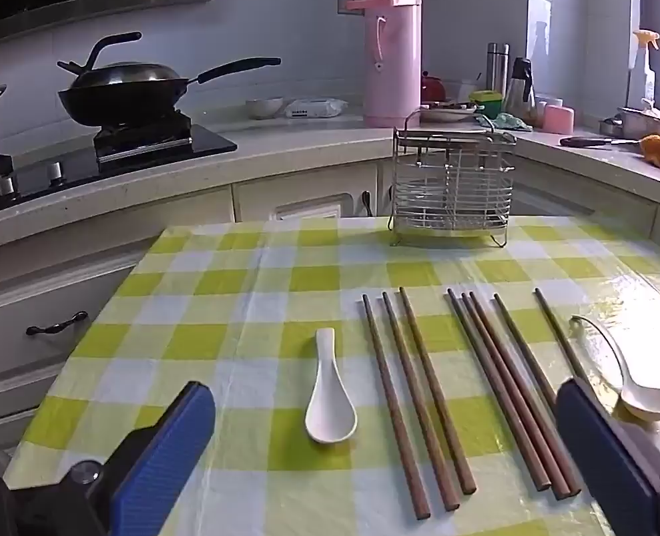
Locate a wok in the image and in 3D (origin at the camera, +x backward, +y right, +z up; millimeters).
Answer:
(126, 86), at (-664, -399, 340)

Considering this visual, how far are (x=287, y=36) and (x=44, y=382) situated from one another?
113.6 cm

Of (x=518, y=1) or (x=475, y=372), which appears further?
(x=518, y=1)

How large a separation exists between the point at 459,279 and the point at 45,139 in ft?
3.771

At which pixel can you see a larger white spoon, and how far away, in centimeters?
(640, 394), 25.7 centimeters

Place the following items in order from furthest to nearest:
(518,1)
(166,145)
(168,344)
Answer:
1. (518,1)
2. (166,145)
3. (168,344)

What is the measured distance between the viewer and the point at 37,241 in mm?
542

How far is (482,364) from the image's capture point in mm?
327

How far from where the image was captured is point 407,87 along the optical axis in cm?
83.3

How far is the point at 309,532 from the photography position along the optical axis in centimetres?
20.8

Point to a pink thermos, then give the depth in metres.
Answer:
(390,55), 0.795 metres

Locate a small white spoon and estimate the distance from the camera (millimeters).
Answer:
[327,404], 290 millimeters

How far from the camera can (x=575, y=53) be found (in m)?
1.023

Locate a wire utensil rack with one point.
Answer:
(452, 183)

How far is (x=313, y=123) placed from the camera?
0.963m

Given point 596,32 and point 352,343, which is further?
point 596,32

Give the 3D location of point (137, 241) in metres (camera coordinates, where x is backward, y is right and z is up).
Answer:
(-0.639, -0.326, 0.043)

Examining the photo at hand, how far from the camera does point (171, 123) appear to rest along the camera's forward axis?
77.5 centimetres

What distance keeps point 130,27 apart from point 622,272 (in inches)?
50.03

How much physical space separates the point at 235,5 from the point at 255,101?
33.2 cm

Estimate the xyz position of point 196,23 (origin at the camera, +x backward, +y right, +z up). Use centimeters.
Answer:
(-100.0, -41.0, 70.1)

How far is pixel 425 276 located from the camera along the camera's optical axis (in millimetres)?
469
